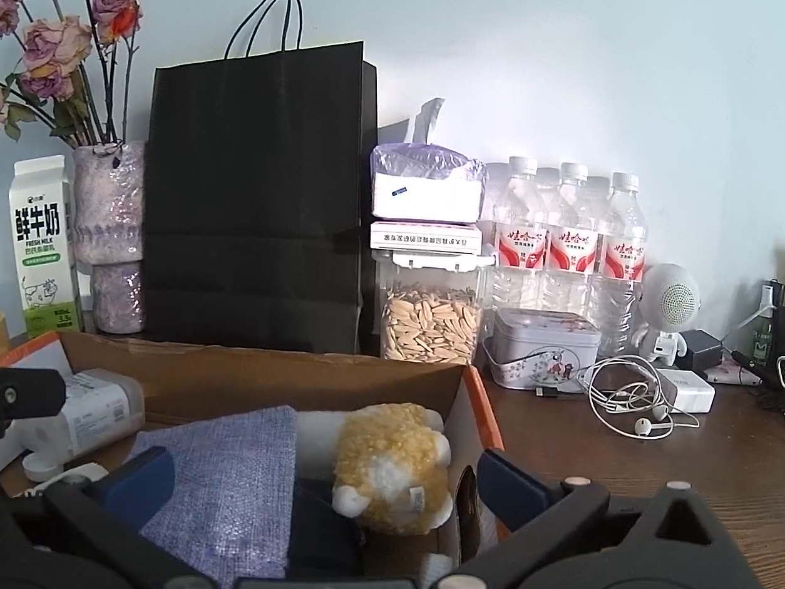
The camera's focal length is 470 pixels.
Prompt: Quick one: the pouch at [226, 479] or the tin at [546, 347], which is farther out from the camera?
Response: tin

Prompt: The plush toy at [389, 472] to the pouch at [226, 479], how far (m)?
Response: 0.072

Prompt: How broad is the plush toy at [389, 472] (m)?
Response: 0.052

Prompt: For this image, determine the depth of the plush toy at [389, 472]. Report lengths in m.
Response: 0.196

